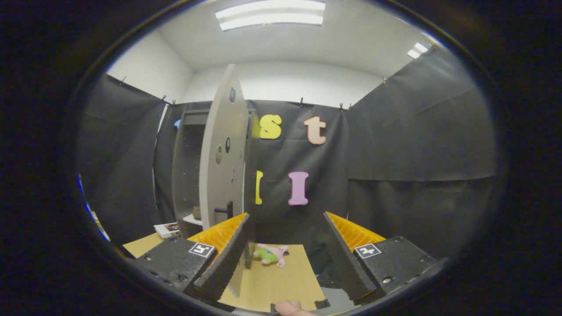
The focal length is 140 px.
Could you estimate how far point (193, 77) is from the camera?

133 centimeters.

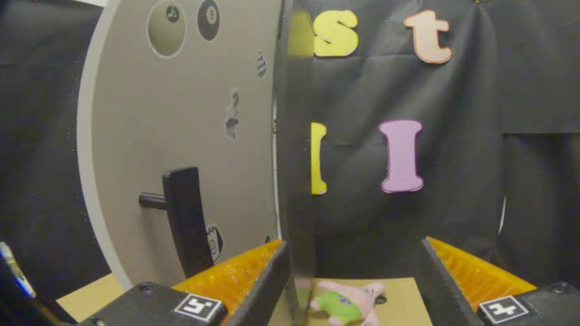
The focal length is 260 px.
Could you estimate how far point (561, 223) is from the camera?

47 centimeters.

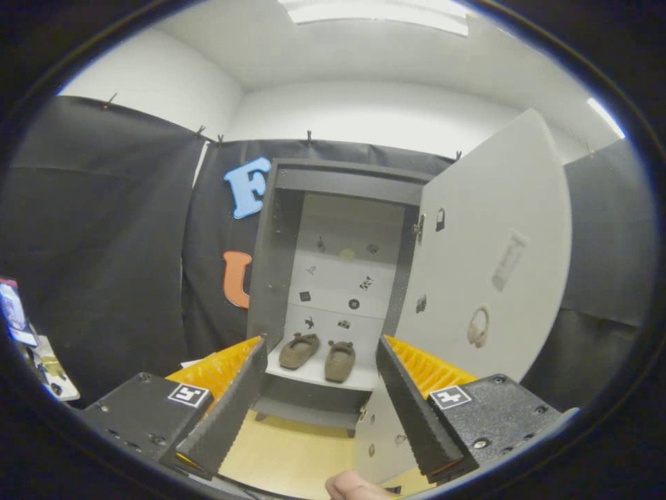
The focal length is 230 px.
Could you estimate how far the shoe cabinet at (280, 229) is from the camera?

60 centimeters.

